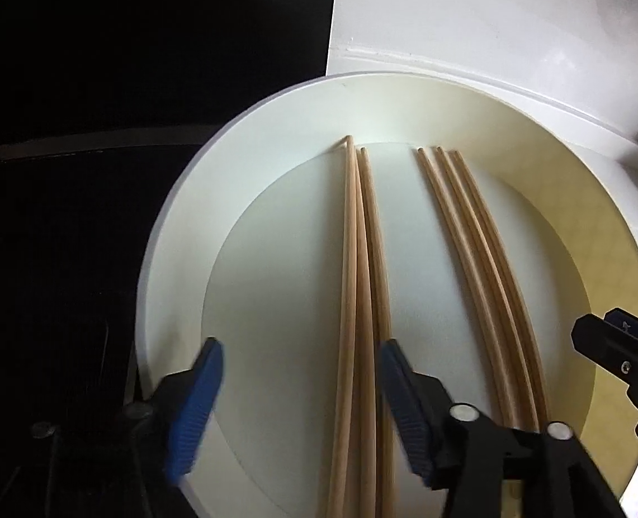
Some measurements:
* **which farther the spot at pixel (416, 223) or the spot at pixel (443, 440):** the spot at pixel (416, 223)
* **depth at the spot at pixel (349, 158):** 0.214 meters
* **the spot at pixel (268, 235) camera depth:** 0.190 meters
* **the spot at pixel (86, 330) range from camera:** 0.172 meters
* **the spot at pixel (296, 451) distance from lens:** 0.141 meters
